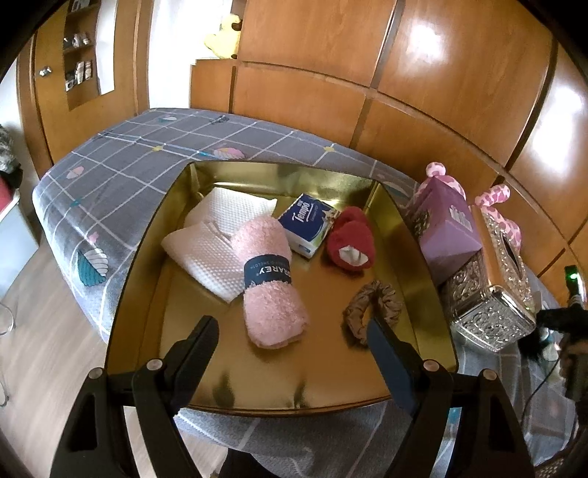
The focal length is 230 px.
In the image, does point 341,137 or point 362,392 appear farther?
point 341,137

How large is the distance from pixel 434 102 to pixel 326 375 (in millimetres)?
555

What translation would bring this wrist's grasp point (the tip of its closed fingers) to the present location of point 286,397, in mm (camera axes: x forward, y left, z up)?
(32, 4, -82)

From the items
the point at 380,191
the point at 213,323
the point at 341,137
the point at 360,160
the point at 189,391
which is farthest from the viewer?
the point at 341,137

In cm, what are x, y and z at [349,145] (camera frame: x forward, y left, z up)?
(51.5, -14.8, 28.3)

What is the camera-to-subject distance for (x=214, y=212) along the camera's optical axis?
265mm

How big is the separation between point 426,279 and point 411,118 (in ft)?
1.356

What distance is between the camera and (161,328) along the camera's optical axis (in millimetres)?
178

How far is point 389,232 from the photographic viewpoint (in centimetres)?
28.0

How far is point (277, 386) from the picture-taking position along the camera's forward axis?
6.57 inches

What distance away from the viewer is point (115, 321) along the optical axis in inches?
4.81

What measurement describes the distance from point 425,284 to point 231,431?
228 millimetres

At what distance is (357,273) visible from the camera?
256 mm

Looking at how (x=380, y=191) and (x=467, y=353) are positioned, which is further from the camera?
(x=380, y=191)

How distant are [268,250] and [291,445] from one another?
6.72 inches

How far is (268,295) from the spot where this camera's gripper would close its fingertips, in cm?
5.0

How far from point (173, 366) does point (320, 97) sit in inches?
23.37

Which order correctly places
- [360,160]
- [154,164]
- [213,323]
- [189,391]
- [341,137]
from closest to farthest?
[189,391]
[213,323]
[154,164]
[360,160]
[341,137]

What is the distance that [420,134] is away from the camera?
0.409 metres

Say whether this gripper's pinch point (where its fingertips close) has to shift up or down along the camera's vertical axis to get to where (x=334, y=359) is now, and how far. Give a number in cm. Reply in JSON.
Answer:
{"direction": "down", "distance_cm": 5.9}

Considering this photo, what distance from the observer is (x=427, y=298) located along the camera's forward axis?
19.8 centimetres

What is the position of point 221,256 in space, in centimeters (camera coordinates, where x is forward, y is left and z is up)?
(22.3, 7.1, 0.0)

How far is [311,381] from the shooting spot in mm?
174

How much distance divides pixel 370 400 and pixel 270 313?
12.3 centimetres

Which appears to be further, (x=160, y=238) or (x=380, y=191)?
(x=380, y=191)

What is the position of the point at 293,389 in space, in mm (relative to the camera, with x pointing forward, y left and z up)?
(167, -1, -112)

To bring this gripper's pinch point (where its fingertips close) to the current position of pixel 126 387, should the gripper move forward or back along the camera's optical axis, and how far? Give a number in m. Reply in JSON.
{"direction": "back", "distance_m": 0.076}
